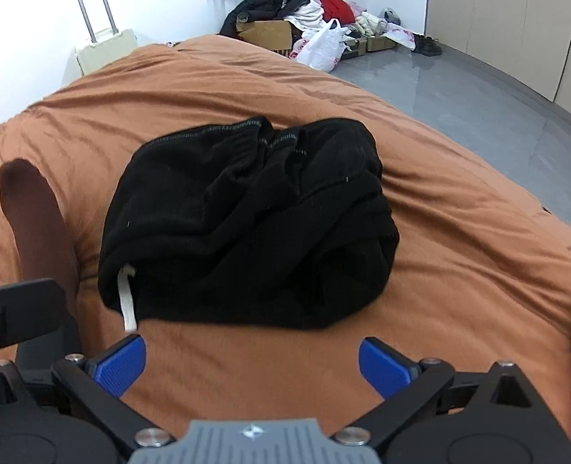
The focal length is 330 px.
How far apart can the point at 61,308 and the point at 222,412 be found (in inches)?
9.66

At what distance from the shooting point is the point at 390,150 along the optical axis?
20.32 inches

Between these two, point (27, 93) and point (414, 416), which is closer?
point (414, 416)

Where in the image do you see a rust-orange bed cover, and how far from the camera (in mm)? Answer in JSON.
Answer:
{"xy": [463, 271], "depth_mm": 391}

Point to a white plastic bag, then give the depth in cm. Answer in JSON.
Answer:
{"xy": [322, 46], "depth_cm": 201.9}

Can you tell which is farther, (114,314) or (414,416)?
(114,314)

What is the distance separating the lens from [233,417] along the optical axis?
0.972 feet

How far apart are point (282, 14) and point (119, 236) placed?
2.383 m

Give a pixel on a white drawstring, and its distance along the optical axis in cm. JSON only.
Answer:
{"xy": [126, 302], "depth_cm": 35.9}

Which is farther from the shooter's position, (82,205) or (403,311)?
(82,205)

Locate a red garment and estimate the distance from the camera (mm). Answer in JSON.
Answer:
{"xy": [335, 5], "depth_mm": 2198}

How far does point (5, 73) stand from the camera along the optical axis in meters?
1.373

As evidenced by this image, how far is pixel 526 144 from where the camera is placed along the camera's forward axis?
1685 millimetres

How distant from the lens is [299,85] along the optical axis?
74.0cm

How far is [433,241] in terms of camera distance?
43.0cm

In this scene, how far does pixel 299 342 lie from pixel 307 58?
2.093 meters

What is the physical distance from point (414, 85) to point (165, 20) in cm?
176.6

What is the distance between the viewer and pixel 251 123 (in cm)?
38.1

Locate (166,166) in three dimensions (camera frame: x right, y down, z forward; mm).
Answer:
(-146, -83, 396)

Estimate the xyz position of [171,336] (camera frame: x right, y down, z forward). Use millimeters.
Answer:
(-128, 118, 354)

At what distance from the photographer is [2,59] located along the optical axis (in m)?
1.300
